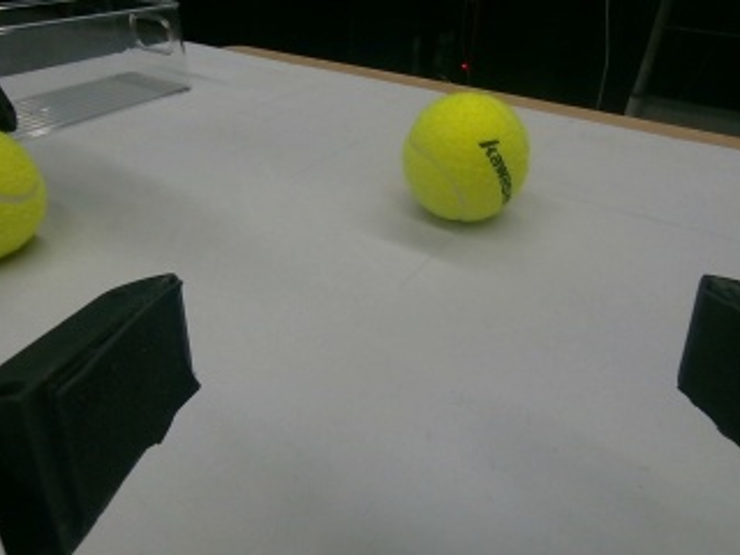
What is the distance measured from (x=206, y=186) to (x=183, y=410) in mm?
175

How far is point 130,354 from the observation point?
0.234 ft

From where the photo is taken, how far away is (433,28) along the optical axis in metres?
1.690

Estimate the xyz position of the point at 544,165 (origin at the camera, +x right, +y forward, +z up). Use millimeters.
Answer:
(120, 339, 77)

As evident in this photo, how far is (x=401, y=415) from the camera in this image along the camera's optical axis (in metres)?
0.173

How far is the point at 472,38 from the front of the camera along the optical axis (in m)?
1.718

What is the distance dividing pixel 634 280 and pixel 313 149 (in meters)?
0.228

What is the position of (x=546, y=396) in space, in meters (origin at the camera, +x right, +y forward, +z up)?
(0.064, 0.178, -0.043)

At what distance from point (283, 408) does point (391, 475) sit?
45 mm

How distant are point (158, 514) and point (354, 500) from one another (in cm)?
5.6

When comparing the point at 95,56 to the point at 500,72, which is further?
the point at 500,72

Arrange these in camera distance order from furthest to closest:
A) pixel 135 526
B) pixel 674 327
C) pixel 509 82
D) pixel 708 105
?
1. pixel 509 82
2. pixel 708 105
3. pixel 674 327
4. pixel 135 526

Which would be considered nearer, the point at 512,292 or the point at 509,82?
the point at 512,292

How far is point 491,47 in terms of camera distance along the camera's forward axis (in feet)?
5.498

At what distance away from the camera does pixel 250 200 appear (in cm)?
29.8

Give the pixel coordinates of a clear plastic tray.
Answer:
(77, 70)

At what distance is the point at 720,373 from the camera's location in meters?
0.081

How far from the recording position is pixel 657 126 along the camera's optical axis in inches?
16.91
